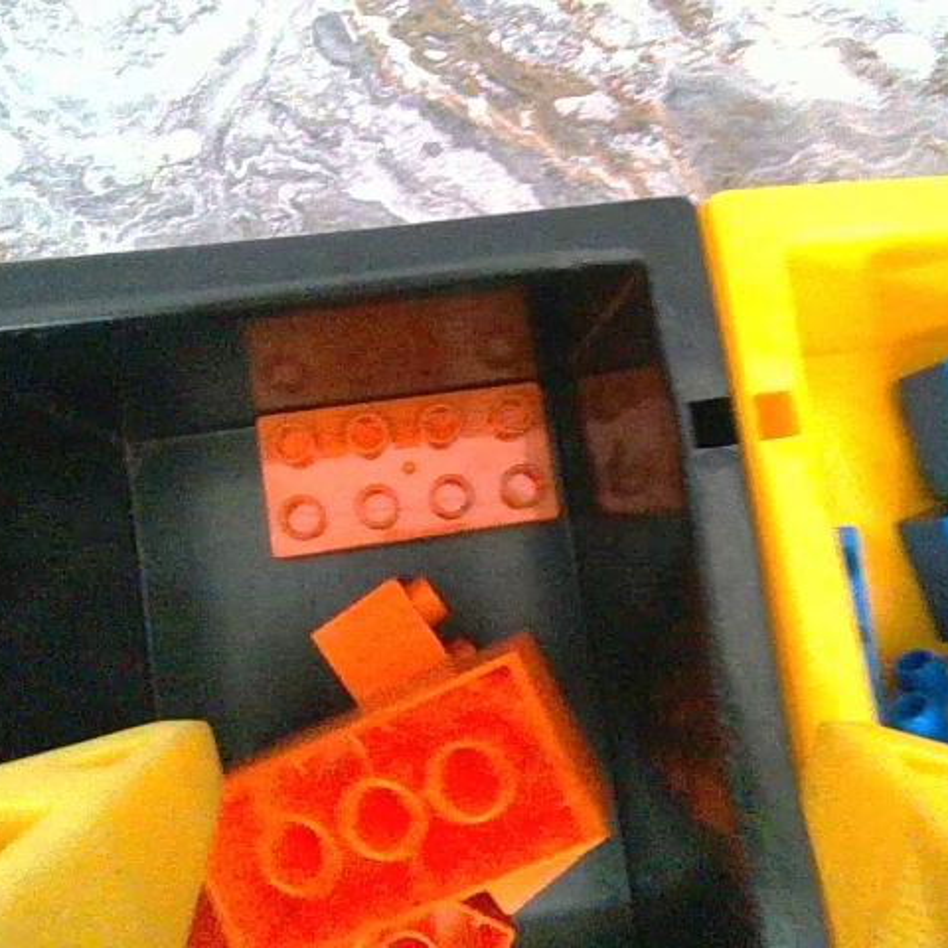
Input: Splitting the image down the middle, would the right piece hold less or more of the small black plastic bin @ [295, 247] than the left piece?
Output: less
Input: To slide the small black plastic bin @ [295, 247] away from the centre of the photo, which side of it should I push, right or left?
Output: right
